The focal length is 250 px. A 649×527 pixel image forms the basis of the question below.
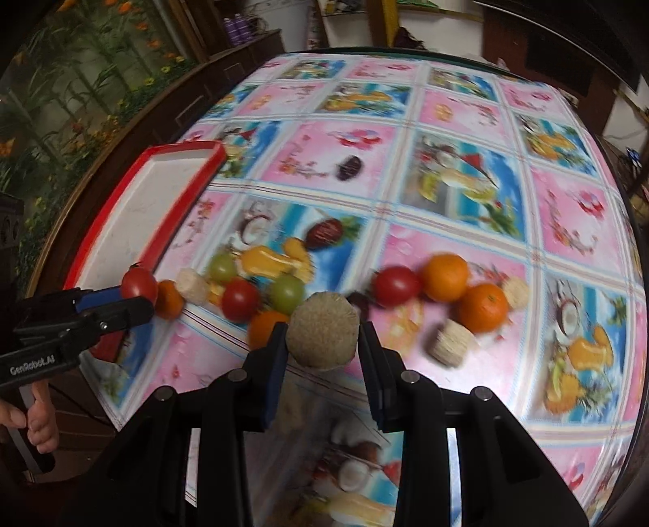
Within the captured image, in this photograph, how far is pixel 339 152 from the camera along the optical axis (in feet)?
0.811

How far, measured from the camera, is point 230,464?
0.136 feet

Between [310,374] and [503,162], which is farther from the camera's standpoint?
[503,162]

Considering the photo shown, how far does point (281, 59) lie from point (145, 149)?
76.4 cm

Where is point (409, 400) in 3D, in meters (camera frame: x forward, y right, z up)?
(0.070, 0.029, -0.043)

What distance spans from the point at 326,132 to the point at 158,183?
256 mm

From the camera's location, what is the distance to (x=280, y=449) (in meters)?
0.135

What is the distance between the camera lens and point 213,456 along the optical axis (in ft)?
0.141

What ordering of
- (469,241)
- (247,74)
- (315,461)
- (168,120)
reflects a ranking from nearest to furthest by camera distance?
(315,461) < (469,241) < (247,74) < (168,120)

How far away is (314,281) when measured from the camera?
187mm

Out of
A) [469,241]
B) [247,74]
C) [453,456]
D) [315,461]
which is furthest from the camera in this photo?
[247,74]

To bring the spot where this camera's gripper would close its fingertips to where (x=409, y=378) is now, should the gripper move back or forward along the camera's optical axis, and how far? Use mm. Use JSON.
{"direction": "back", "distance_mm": 53}

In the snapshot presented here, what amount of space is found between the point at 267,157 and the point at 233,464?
0.287 meters

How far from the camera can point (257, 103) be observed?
354 mm

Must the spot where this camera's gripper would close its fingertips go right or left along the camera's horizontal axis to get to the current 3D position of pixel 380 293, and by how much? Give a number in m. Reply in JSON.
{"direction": "right", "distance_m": 0.035}

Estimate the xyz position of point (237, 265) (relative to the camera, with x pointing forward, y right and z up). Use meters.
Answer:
(0.208, -0.073, 0.002)

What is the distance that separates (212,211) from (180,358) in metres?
0.155

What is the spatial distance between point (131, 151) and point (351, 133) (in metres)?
1.011

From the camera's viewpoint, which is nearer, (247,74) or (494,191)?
(494,191)

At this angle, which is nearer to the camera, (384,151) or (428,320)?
(428,320)

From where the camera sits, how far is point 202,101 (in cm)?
98.7

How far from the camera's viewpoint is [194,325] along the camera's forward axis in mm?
191

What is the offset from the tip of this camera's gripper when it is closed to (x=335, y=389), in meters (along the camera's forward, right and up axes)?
(0.021, 0.008, -0.044)

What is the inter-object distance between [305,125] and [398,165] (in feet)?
0.461

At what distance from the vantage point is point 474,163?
0.209 m

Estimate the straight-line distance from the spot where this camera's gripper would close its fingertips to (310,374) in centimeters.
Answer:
4.6

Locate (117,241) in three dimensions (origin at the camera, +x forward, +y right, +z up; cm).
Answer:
(27.0, -29.6, 3.7)
